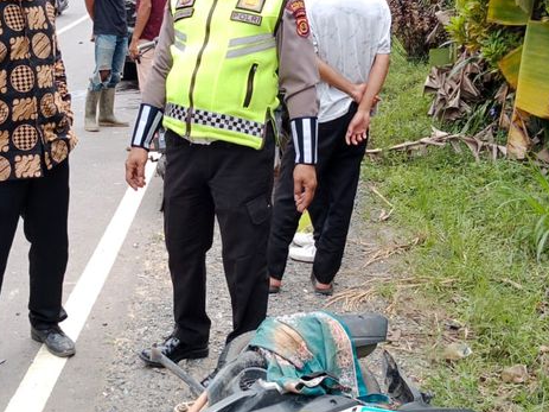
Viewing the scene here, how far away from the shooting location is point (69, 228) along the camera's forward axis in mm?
5599

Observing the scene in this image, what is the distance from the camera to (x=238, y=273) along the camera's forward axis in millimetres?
3559

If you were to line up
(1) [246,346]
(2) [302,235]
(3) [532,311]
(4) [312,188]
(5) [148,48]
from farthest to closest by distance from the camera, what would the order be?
1. (5) [148,48]
2. (2) [302,235]
3. (3) [532,311]
4. (4) [312,188]
5. (1) [246,346]

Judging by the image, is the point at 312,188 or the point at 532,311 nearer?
the point at 312,188

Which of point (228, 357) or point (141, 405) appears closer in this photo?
point (228, 357)

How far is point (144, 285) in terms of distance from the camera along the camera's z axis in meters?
4.74

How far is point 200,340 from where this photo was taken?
153 inches

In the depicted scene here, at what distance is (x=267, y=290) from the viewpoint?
365 cm

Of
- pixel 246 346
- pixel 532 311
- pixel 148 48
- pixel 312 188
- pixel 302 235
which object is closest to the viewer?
pixel 246 346

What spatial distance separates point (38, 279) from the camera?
3.87 metres

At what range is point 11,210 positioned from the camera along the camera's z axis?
11.7 ft

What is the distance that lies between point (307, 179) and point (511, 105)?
380 cm

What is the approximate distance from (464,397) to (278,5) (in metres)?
1.83

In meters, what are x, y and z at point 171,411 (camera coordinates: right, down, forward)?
(-0.44, 0.86, 3.49)

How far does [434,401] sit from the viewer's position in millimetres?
3592

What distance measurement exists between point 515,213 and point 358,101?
1.64 meters

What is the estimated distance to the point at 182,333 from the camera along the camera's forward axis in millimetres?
3851

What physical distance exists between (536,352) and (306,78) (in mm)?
1694

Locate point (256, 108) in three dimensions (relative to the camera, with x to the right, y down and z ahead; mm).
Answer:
(-72, -392, 3325)

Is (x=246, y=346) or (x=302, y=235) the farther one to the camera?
(x=302, y=235)

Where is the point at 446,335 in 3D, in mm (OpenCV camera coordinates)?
(855, 645, 4238)

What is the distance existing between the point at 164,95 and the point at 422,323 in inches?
72.7

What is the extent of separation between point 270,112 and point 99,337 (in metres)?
1.52
